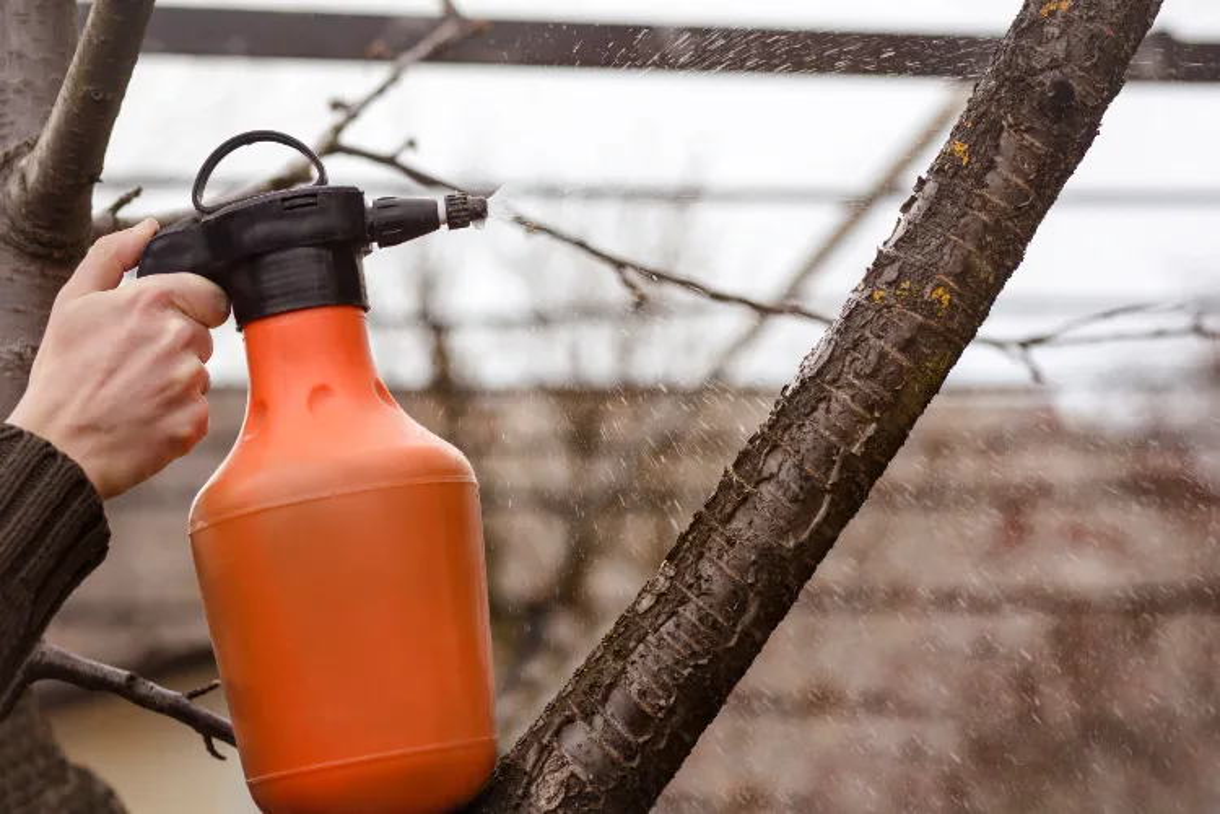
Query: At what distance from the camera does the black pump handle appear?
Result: It's roughly 0.889 metres from the lens.
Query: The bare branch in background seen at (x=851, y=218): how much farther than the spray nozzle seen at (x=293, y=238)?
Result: 1.043 metres more distance.
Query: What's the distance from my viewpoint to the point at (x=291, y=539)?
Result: Approximately 0.831 metres.
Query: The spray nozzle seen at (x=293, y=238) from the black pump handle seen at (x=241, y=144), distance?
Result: 0.064 metres or so.
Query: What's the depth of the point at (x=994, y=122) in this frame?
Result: It's roughly 0.892 metres from the lens.
